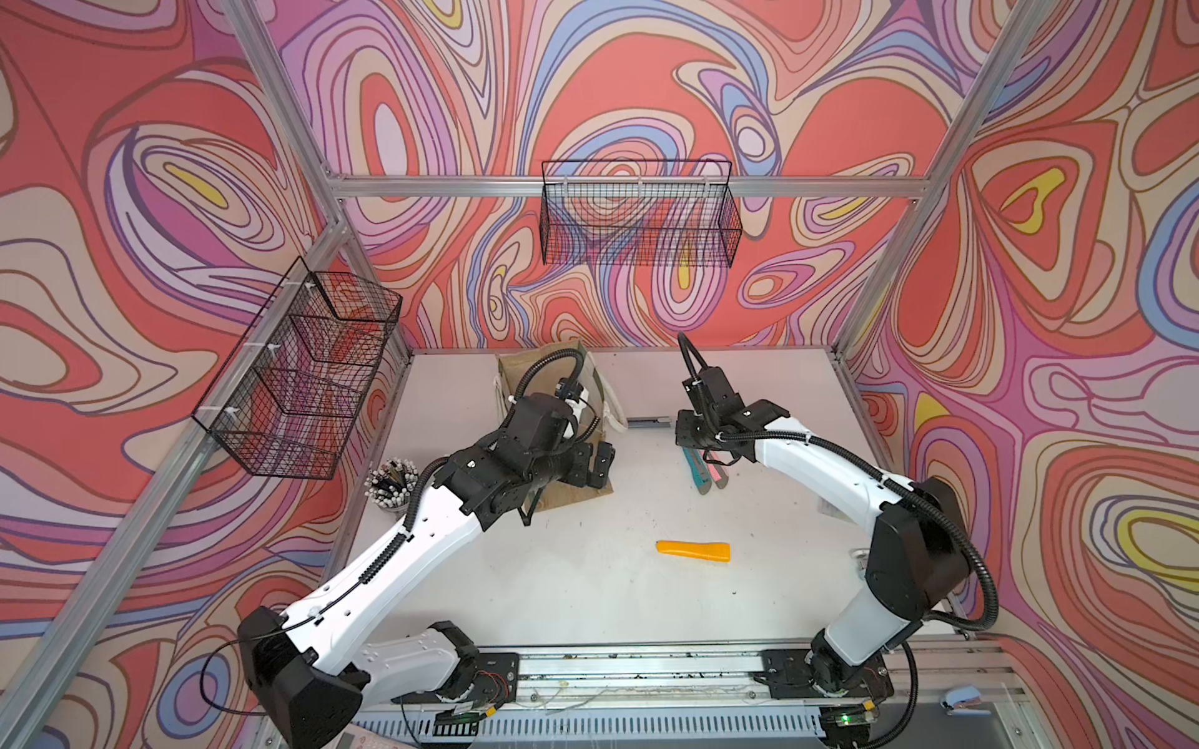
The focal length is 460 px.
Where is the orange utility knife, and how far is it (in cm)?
(701, 551), 88.1 cm
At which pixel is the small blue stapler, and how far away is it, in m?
(968, 698), 0.717 m
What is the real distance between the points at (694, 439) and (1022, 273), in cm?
57.4
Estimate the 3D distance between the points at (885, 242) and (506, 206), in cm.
83.9
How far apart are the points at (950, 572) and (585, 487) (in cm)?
42.2
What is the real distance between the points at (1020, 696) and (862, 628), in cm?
42.3
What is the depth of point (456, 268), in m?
1.071
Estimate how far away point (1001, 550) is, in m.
0.769
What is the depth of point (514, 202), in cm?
96.1
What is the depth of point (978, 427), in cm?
80.9
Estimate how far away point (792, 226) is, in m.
1.006
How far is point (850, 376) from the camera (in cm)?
122.9
